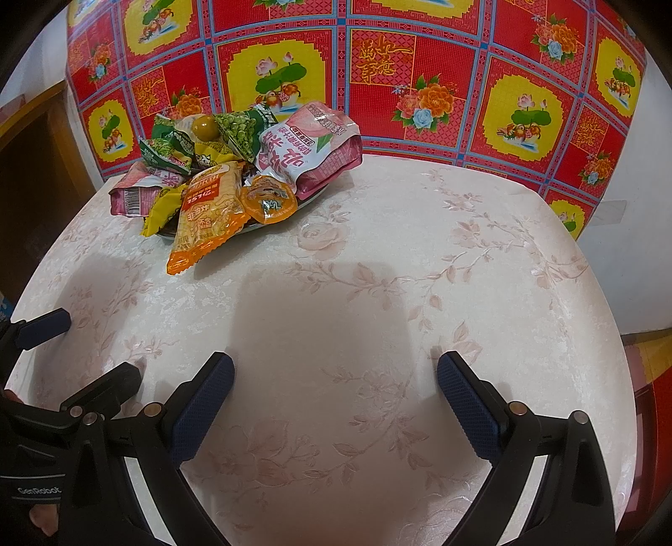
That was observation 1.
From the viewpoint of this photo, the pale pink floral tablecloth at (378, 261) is six inches away.
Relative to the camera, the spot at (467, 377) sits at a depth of three inches.
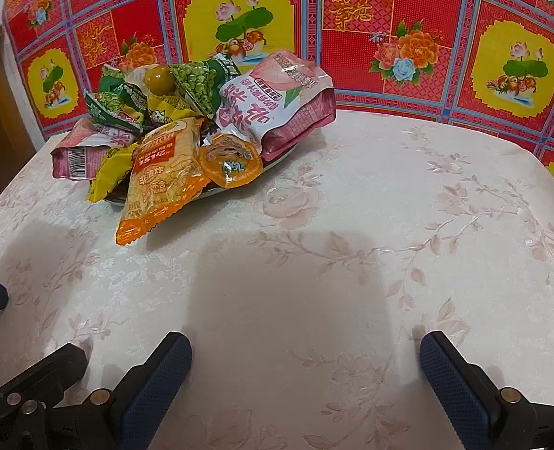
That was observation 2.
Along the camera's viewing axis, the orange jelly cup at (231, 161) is six inches out.
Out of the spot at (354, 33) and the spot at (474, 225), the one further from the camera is the spot at (354, 33).
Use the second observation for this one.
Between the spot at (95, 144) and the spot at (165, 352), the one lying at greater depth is the spot at (95, 144).
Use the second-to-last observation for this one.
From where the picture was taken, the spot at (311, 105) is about seven inches away.
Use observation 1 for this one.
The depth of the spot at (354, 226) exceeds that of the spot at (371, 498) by four inches.
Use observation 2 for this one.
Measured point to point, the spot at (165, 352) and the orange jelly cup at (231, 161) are four inches apart.
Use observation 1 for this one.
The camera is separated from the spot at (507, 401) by four inches.
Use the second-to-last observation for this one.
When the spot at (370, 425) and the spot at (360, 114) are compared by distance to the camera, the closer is the spot at (370, 425).
